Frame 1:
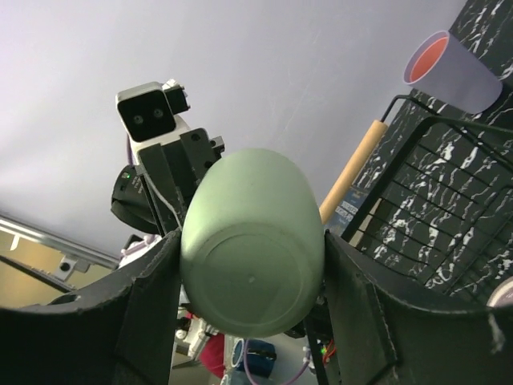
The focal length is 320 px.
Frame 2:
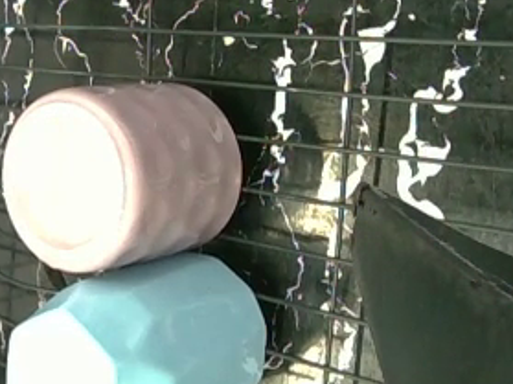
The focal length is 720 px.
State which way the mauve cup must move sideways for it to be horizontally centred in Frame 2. Right
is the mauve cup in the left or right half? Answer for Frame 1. Right
